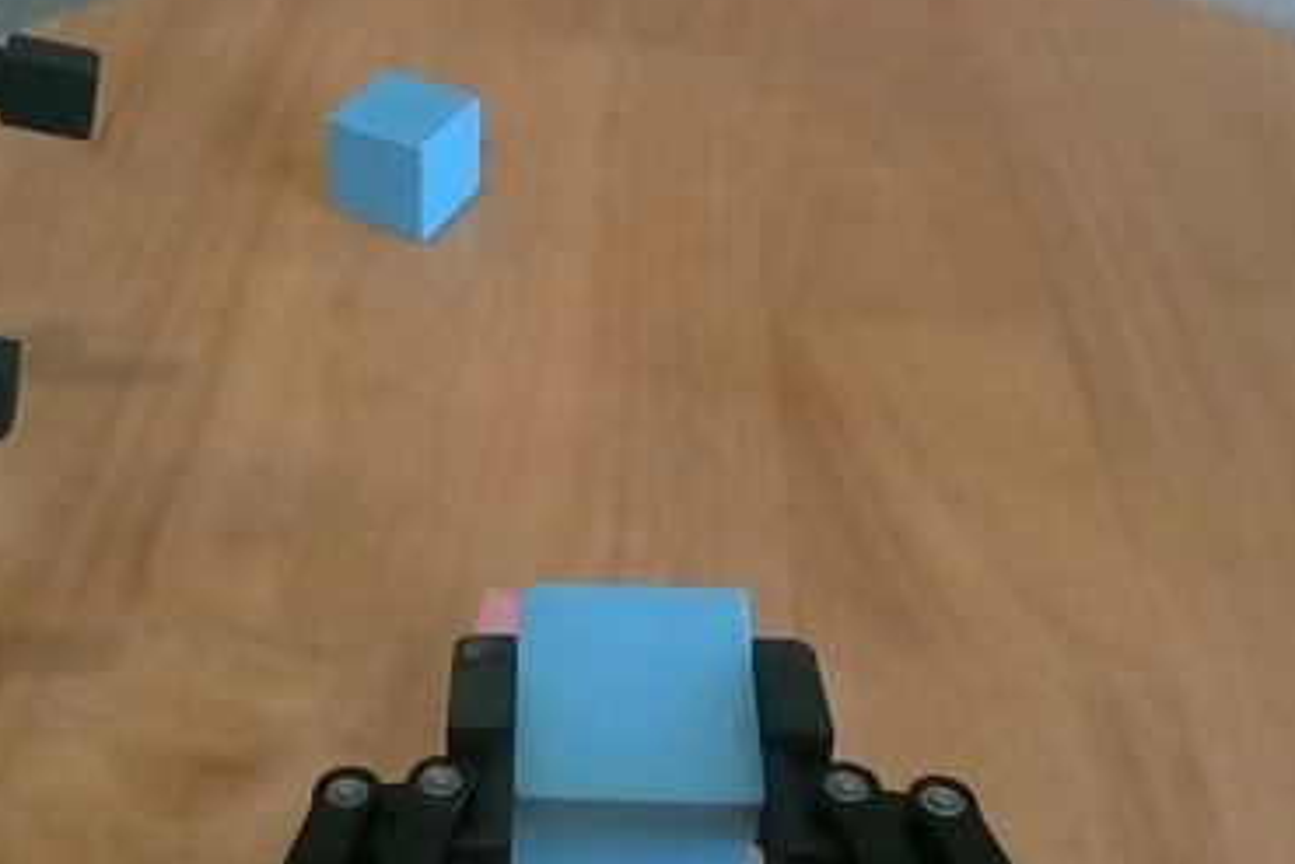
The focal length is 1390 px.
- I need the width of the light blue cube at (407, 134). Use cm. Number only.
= 4
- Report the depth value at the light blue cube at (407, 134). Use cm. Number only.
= 36
